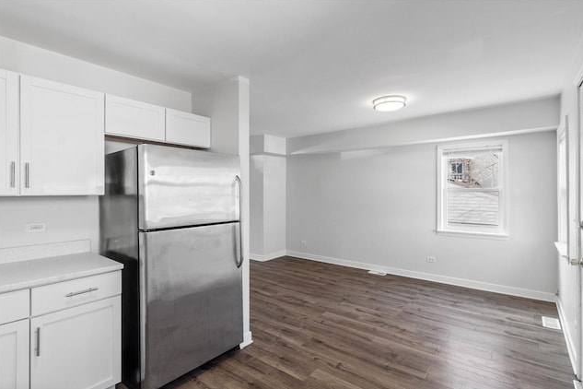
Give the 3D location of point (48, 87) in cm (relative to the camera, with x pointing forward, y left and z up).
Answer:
(200, 163, 72)

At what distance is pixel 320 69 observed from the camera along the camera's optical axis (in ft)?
8.68

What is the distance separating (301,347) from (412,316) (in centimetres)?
142

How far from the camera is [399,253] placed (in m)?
4.97

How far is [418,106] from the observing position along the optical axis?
3812 millimetres

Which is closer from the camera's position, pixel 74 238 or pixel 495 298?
pixel 74 238

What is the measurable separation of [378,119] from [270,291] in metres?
3.01

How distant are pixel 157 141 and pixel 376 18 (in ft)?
6.57

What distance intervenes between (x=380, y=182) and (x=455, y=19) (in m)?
3.44

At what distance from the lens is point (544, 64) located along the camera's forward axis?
2.54 m

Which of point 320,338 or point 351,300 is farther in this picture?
point 351,300

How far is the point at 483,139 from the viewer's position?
13.6 ft

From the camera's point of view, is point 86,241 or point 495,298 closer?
point 86,241

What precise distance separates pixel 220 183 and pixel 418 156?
3.53 m

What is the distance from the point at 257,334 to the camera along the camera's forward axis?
2946 millimetres

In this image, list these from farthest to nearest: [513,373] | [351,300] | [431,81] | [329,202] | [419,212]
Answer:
[329,202] → [419,212] → [351,300] → [431,81] → [513,373]

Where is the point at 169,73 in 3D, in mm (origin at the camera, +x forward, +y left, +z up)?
(2670, 1099, 1087)

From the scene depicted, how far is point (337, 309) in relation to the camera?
140 inches

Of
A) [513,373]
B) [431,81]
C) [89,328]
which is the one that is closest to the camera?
[89,328]

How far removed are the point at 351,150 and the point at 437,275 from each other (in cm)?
250

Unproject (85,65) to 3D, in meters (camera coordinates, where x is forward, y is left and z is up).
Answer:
(2.43, 1.68, 1.05)

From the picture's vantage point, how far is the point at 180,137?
9.06ft

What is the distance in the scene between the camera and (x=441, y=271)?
4553 mm
